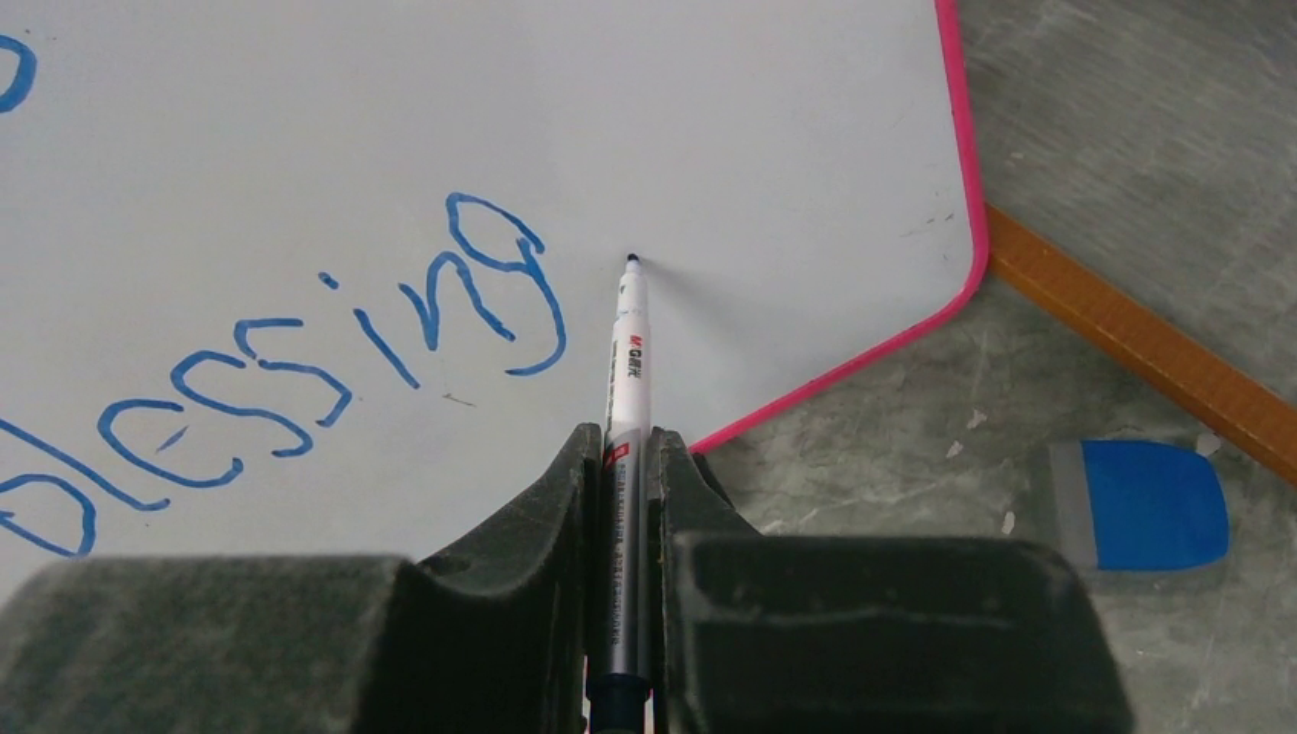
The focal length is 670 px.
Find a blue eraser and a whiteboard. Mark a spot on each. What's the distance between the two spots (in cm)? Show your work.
Blue eraser: pixel (1141, 520), depth ≈ 21.6 cm
Whiteboard: pixel (335, 194), depth ≈ 17.3 cm
Difference across the image ≈ 26.2 cm
Depth difference = 21.6 - 17.3 = 4.3 cm
Total distance = sqrt(difference across the image^2 + depth difference^2) = sqrt(26.2^2 + 4.3^2) = 26.6 cm
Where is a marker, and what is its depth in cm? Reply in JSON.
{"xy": [618, 684], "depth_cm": 9.9}
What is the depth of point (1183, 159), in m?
0.267
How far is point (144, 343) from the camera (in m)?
0.182
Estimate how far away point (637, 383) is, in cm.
15.5
